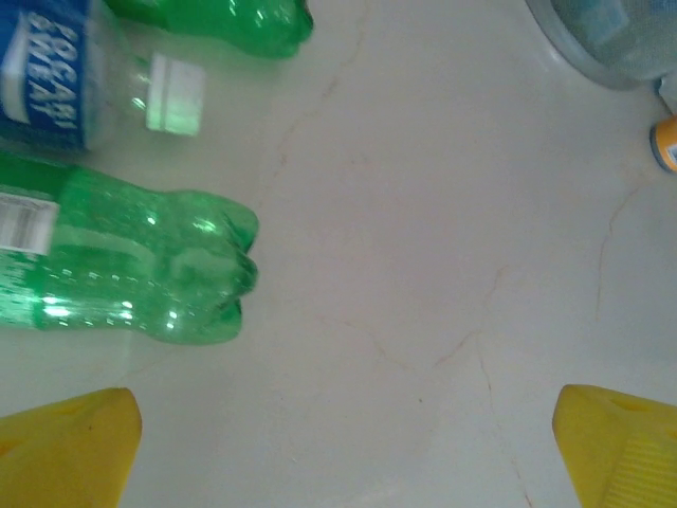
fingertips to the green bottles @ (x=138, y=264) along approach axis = 0.057 metres.
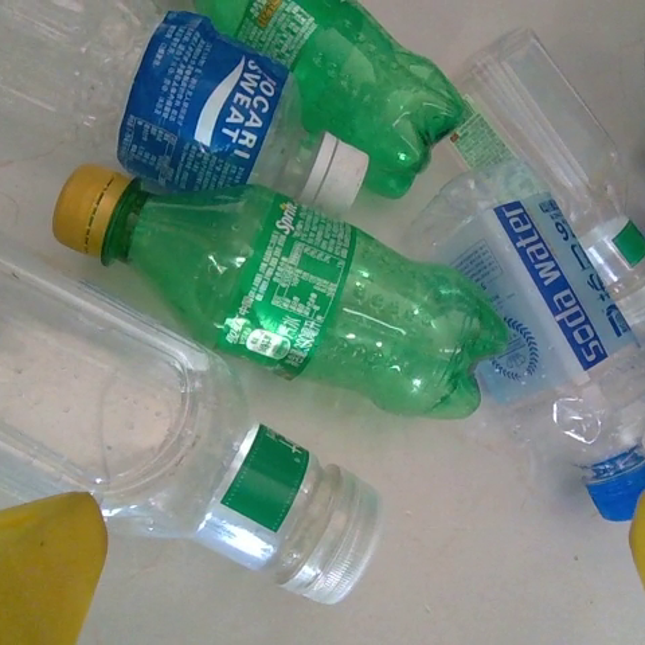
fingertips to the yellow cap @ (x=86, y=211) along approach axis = 0.095 metres.
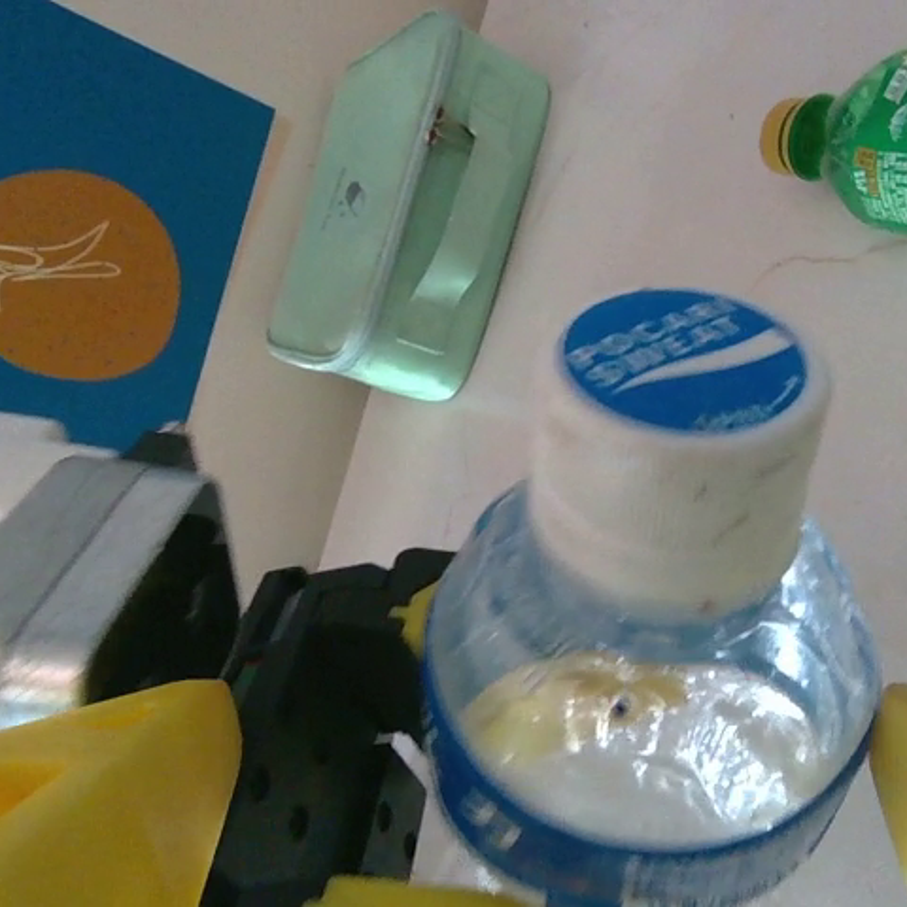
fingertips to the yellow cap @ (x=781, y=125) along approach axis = 0.253 metres.
